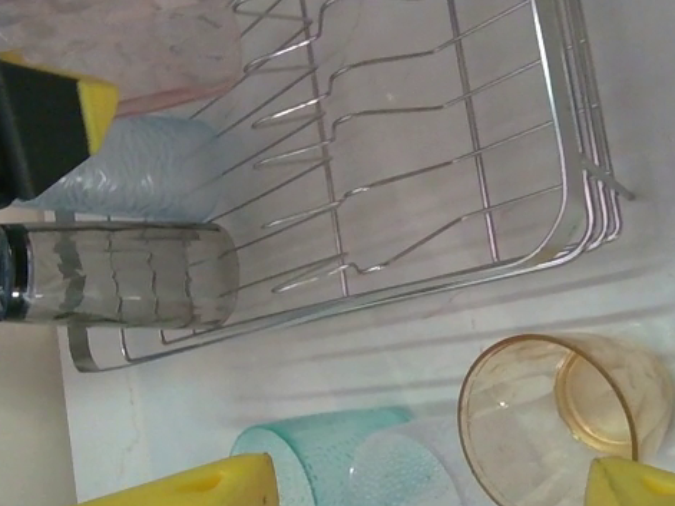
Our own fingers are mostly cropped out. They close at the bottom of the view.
the teal cup located at x=304, y=503 less than 400 mm from the end effector fingertips
yes
For this image, determine the depth of the amber cup located at x=561, y=416. Use mm. Leave out the unit.
281
I'm aiming for the amber cup located at x=561, y=416: left or right from here?
right
